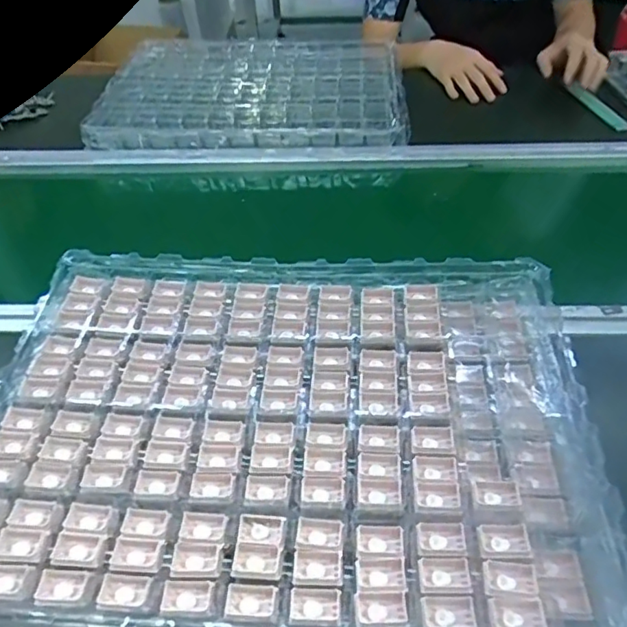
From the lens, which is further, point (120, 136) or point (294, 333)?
point (120, 136)

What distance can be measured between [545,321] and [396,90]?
562 mm

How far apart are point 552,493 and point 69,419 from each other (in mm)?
403

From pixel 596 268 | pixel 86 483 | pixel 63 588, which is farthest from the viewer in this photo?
pixel 596 268

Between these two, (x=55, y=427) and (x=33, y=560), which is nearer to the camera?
(x=33, y=560)

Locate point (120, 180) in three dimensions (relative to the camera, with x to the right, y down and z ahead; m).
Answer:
(-0.312, -0.216, 0.887)

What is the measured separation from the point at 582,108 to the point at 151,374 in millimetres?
834

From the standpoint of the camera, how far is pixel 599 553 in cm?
37.5

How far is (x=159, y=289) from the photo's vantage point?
1.891ft

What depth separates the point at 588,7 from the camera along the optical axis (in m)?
1.096

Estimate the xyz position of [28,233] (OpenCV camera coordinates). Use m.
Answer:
(-0.758, -0.213, 1.458)

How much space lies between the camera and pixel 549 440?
450 millimetres

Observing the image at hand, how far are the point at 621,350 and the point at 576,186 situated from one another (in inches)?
16.38

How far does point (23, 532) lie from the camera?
1.323 ft

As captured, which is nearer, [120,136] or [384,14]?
[120,136]

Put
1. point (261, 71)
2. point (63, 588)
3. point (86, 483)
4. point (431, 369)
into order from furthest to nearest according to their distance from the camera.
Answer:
1. point (261, 71)
2. point (431, 369)
3. point (86, 483)
4. point (63, 588)

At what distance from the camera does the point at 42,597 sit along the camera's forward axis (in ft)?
1.218

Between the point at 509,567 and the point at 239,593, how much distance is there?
7.25 inches

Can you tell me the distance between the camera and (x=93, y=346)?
525 mm

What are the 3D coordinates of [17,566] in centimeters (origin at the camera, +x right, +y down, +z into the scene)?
(-20.8, 17.8, 38.4)

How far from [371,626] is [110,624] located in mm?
168

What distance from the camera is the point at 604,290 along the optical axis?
119.1cm

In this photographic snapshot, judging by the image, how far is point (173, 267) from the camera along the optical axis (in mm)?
584
